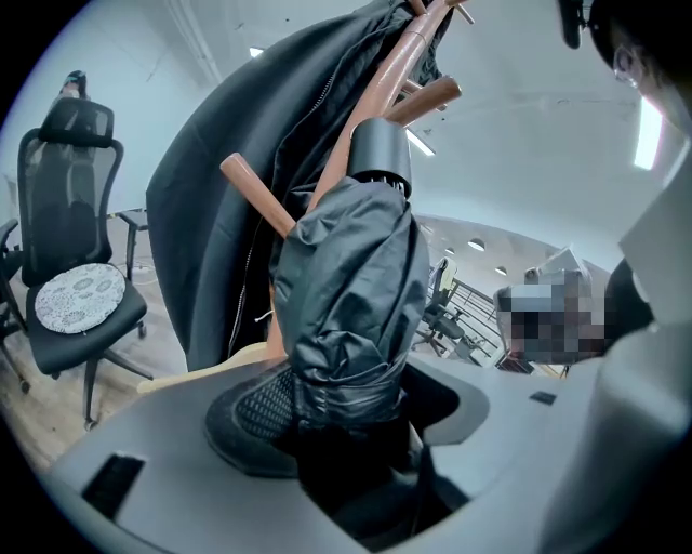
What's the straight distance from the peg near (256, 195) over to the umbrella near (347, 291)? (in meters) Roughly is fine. 0.11
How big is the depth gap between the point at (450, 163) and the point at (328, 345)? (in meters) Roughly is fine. 2.62
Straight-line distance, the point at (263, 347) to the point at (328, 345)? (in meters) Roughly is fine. 0.19
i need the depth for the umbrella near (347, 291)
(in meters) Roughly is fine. 0.07
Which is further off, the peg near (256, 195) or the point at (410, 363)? peg near (256, 195)
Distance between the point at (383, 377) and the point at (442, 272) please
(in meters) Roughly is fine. 2.30
